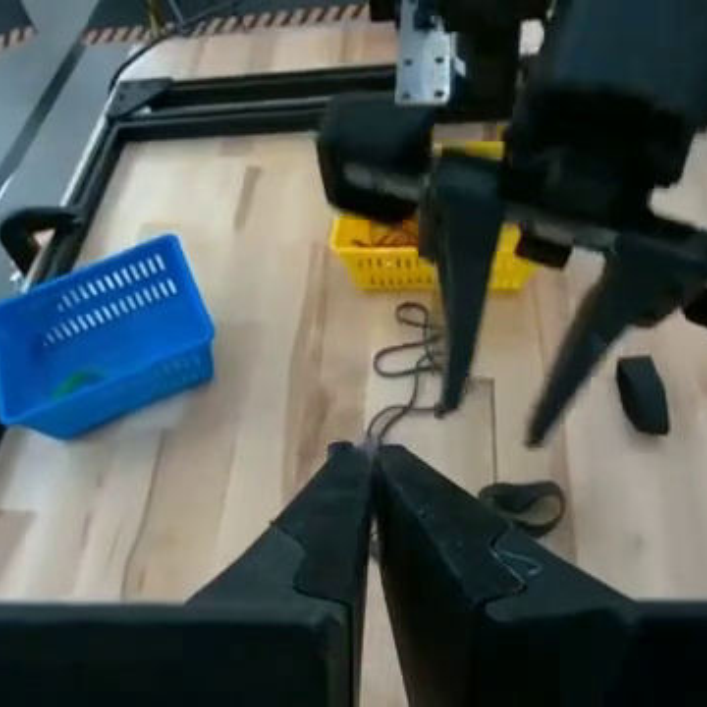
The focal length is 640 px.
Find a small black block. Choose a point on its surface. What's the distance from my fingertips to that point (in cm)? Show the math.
Where the fingertips would meet: at (373, 470), depth ≈ 11.0 cm
Small black block: at (643, 391), depth ≈ 39.5 cm
Ahead = object depth − fingertip depth = 39.5 − 11.0 = 28.5 cm
Right of the fingertips ≈ 19.5 cm
Down from the fingertips ≈ 0.1 cm
Straight-line distance = √(ahead² + right² + down²) = √(28.5² + 19.5² + 0.1²) = 34.5 cm
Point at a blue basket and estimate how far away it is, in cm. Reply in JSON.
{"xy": [101, 340], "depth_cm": 50.9}
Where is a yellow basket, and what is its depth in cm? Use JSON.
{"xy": [383, 266], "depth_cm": 46.7}
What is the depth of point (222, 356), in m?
0.487
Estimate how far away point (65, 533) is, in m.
0.426
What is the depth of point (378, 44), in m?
0.663
